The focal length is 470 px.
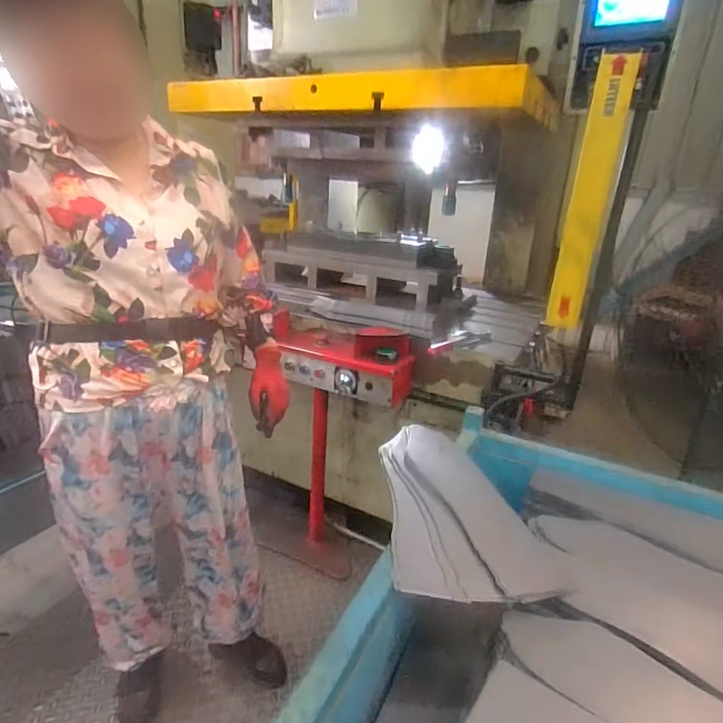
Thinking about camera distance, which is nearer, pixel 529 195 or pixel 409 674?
pixel 409 674

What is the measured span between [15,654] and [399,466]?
109.0cm

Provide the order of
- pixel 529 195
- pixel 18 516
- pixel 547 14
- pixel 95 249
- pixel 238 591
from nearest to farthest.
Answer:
1. pixel 95 249
2. pixel 238 591
3. pixel 18 516
4. pixel 547 14
5. pixel 529 195

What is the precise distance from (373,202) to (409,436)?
1.979 metres

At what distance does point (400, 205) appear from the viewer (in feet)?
9.171

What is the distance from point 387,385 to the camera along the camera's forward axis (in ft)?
4.119

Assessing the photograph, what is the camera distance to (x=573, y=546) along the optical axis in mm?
869

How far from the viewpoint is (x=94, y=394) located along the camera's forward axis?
2.481ft

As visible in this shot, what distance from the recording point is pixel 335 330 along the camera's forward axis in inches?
56.69

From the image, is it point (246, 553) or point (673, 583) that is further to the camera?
point (246, 553)

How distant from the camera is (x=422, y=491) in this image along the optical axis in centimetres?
87.2

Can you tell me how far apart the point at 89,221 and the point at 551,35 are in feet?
4.453

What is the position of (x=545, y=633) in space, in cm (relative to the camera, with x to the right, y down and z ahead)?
(27.6, 40.9, 72.1)

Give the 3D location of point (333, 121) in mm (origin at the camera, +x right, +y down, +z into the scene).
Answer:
(-87, -732, 1441)

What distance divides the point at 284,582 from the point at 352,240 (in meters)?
1.168

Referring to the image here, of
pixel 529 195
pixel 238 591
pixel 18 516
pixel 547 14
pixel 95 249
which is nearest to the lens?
pixel 95 249

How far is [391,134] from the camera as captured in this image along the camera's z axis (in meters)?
1.494

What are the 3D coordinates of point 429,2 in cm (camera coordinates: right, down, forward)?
(17.9, -95.2, 125.6)

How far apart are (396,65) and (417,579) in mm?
1231

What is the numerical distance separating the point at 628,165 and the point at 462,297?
2.345ft

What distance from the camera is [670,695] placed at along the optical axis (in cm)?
63.5

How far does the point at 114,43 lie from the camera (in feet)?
2.481
